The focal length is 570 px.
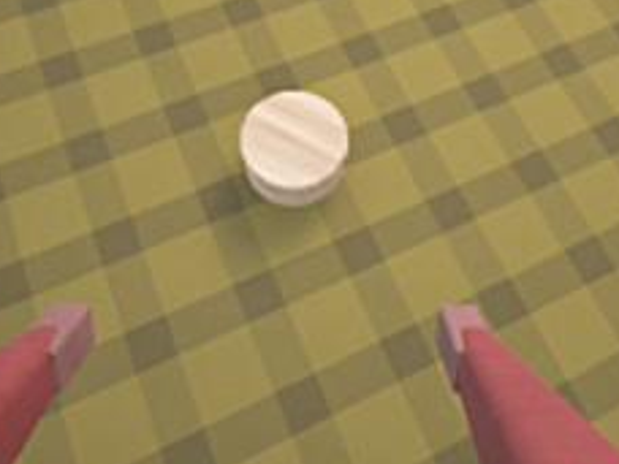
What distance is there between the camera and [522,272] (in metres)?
0.235

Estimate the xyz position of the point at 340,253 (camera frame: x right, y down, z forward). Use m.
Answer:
(0.014, 0.008, 0.237)

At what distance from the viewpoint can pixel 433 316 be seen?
0.756 ft

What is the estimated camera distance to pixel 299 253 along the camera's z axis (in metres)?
0.238

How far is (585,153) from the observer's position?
0.249 metres

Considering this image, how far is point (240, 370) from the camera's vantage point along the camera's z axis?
226 mm

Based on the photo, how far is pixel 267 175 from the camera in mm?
222

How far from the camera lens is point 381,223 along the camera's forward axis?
0.241m

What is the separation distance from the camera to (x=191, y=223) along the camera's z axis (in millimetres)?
241

